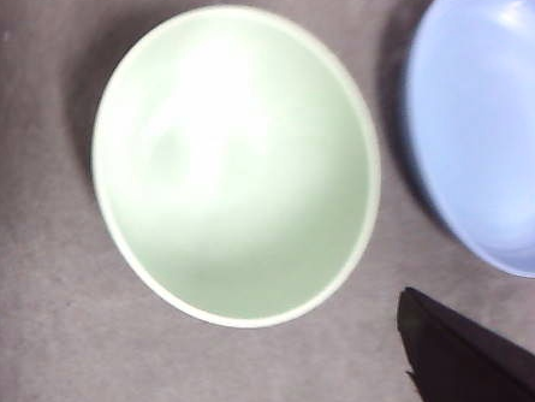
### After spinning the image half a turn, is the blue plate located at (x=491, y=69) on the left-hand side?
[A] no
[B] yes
B

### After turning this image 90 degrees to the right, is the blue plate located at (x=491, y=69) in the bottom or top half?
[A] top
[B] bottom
B

